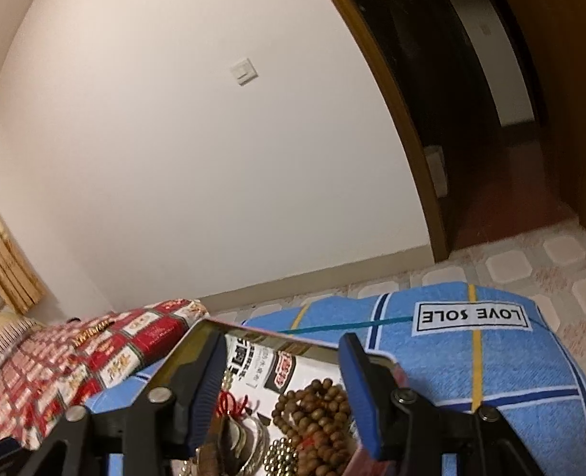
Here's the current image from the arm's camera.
Question: Find the depth of the point at (422, 97). (in metres) Answer in a sentence.
Answer: The camera is 2.19 metres from the point at (422, 97).

Question: depth of the point at (207, 202)
(in metres) Tell me briefly.
Answer: 1.37 metres.

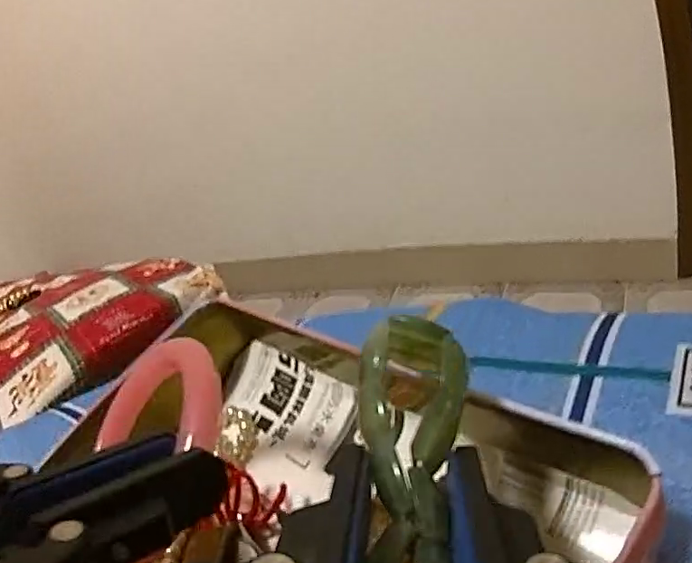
Question: Find the depth of the point at (263, 46). (in metres) Answer in a sentence.
Answer: The camera is 1.23 metres from the point at (263, 46).

Question: depth of the point at (365, 195)
(in metres) Tell me briefly.
Answer: 1.38 metres.

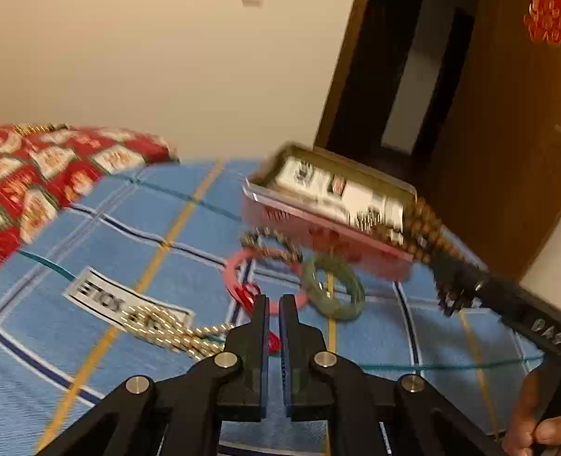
Question: Find the depth of the point at (245, 446). (in metres) Answer in a sentence.
Answer: The camera is 0.13 metres from the point at (245, 446).

Question: depth of the point at (252, 126)
(in metres) Tell me briefly.
Answer: 1.33 metres.

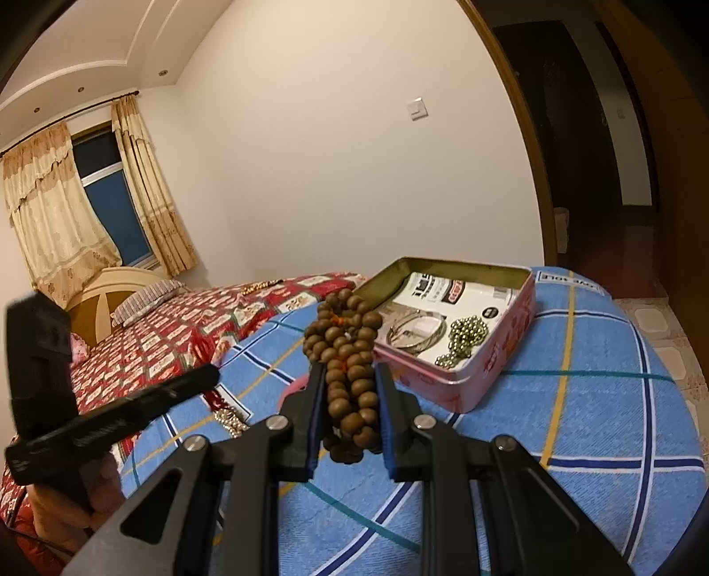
Question: Find the depth of the point at (212, 169). (in metres) Answer in a sentence.
Answer: The camera is 2.00 metres from the point at (212, 169).

Question: depth of the point at (540, 311)
(in metres) Tell me briefly.
Answer: 0.23 metres.

